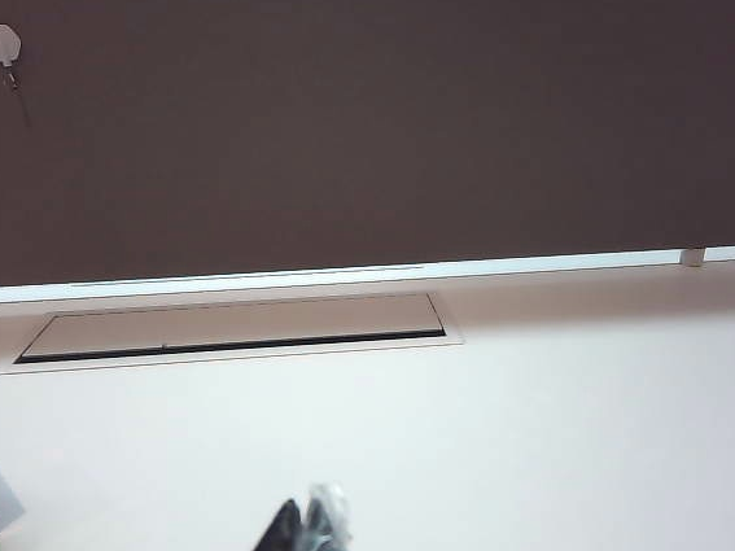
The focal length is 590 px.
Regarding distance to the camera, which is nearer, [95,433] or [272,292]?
[95,433]

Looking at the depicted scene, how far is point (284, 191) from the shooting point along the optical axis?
0.59m

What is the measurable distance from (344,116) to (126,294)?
0.975 feet

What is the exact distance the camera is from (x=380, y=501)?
33.9 cm

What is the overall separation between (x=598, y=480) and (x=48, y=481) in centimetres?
33.2

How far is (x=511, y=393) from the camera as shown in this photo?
43.8 cm

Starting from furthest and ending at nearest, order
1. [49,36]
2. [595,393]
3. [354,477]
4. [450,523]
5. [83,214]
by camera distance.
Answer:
1. [83,214]
2. [49,36]
3. [595,393]
4. [354,477]
5. [450,523]

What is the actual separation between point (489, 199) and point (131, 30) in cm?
37.1

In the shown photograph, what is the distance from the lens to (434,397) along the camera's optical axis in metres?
0.44

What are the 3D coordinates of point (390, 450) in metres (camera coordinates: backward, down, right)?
(-0.380, 0.113, 0.015)

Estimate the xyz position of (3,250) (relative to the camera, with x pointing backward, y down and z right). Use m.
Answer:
(-0.582, -0.024, -0.360)

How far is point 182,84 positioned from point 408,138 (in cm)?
21.7

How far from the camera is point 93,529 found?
324mm

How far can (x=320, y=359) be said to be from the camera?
491mm

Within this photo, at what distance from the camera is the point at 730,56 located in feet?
1.90

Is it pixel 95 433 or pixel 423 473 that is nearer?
pixel 423 473

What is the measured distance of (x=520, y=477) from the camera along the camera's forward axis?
13.97 inches

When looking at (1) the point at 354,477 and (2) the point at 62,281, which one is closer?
(1) the point at 354,477

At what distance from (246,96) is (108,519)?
1.228 feet

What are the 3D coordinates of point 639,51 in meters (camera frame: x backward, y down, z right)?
(-0.569, -0.214, 0.259)

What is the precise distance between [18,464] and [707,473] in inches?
16.76

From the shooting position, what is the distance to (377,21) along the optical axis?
0.53 m

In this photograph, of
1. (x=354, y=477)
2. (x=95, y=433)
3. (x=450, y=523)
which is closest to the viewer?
(x=450, y=523)
